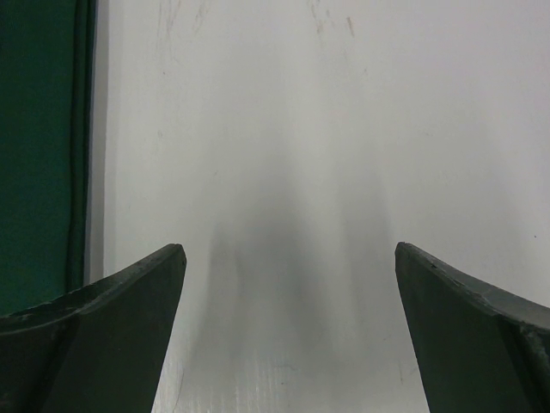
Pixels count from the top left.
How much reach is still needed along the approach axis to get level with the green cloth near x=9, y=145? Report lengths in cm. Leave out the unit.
5.7
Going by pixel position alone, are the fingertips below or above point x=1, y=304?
above
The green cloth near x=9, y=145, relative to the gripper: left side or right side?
left
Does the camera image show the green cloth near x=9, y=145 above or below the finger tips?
above
